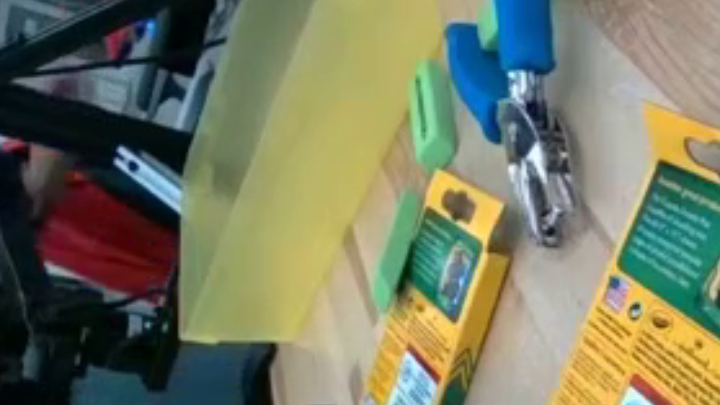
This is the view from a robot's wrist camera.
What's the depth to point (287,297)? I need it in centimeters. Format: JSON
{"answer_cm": 50.9}
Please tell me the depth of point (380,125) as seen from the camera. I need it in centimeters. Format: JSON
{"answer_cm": 44.9}
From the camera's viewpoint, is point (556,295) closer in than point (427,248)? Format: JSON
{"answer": true}
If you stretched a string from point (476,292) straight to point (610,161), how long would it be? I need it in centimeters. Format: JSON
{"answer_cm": 7.3}
